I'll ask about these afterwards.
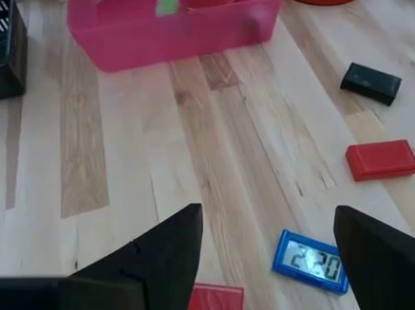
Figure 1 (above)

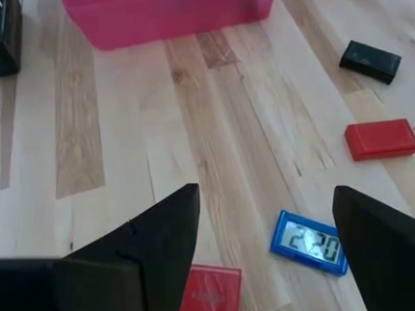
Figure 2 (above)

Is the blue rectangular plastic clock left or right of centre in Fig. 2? right
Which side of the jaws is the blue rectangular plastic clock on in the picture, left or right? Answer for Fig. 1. right
